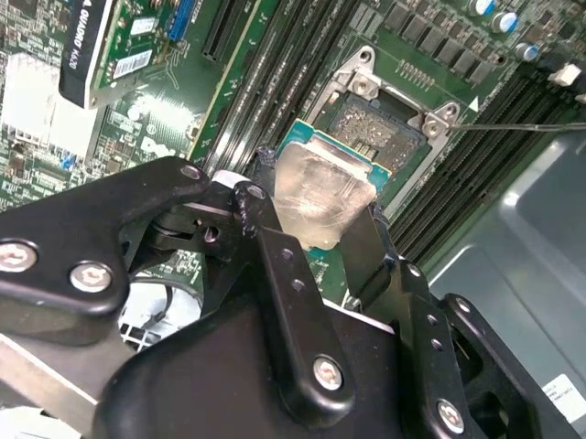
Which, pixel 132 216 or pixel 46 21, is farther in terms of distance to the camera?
pixel 46 21

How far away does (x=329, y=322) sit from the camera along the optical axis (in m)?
0.07

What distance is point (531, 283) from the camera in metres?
0.18

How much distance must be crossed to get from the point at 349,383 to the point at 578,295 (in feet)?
0.50

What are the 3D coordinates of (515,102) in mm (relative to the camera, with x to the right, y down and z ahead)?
(118, -61, 190)

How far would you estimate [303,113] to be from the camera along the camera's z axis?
0.639 feet

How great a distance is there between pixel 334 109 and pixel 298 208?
7.4 cm

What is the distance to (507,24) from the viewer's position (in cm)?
16.6

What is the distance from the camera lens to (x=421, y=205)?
0.735 feet

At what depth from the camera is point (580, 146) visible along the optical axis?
0.19m

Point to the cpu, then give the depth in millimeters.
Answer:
(316,183), 142 millimeters

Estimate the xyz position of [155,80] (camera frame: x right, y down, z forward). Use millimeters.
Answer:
(-70, -71, 186)

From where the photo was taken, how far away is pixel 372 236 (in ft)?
0.45

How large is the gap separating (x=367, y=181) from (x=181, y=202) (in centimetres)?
7.7

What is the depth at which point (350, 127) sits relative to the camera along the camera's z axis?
0.643 ft

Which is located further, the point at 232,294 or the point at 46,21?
the point at 46,21

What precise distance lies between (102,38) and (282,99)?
94 mm
